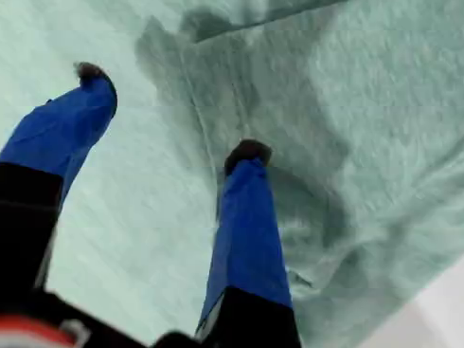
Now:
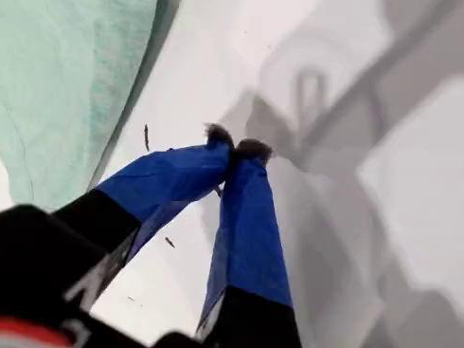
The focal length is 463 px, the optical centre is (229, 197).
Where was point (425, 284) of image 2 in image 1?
out of view
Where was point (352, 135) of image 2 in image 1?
out of view
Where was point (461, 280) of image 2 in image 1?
out of view
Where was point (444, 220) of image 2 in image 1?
out of view
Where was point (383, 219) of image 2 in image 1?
out of view
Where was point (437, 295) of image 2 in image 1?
out of view
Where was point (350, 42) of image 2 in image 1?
out of view
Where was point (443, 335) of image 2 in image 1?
out of view
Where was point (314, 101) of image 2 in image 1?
out of view
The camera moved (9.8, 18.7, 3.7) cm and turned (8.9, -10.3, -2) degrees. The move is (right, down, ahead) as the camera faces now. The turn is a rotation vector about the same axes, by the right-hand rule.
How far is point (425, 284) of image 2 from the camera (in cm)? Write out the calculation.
In image 1: out of view, so can't triangulate
Estimated depth ~ 13.0 cm
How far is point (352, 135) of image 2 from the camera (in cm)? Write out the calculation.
In image 1: out of view, so can't triangulate
Estimated depth ~ 13.5 cm
